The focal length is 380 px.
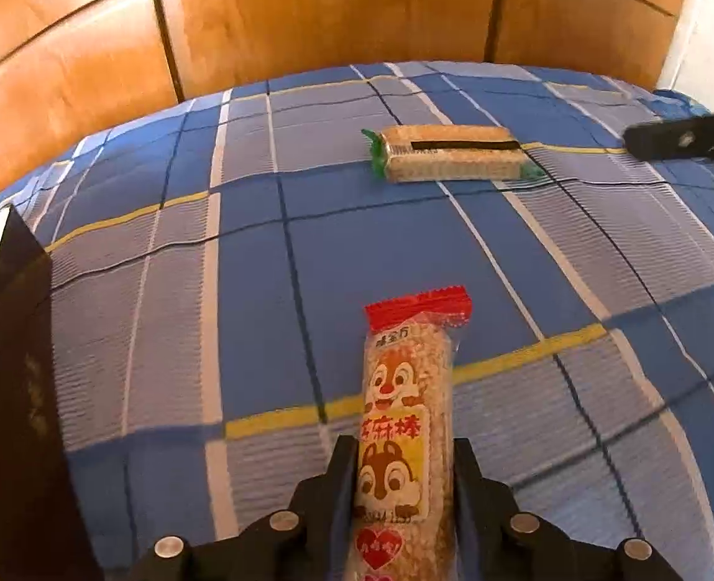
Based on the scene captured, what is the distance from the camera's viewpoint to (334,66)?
1.313 ft

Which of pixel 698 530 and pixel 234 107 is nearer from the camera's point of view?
pixel 698 530

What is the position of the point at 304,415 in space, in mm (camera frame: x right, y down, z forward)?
(-19, 43, 128)

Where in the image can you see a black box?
[23, 412]

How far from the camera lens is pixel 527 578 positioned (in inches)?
2.02

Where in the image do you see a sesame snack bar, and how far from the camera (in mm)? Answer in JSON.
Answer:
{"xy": [406, 412], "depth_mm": 100}

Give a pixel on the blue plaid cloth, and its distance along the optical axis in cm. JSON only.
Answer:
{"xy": [558, 301], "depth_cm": 15.9}

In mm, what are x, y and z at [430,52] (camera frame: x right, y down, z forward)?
(82, -305, 410)

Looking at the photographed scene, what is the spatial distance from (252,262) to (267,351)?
52 millimetres

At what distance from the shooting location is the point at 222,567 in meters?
0.060

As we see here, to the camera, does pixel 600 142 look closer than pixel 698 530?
No

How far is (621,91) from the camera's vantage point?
0.393 metres

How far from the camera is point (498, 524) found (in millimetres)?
67

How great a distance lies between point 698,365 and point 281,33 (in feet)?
1.539

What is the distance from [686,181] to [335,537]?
395 mm

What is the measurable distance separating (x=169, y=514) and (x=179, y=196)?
0.187m

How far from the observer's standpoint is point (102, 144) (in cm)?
30.4

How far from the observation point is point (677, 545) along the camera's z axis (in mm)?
79

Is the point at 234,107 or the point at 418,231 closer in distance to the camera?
the point at 418,231

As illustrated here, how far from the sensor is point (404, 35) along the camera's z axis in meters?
0.386
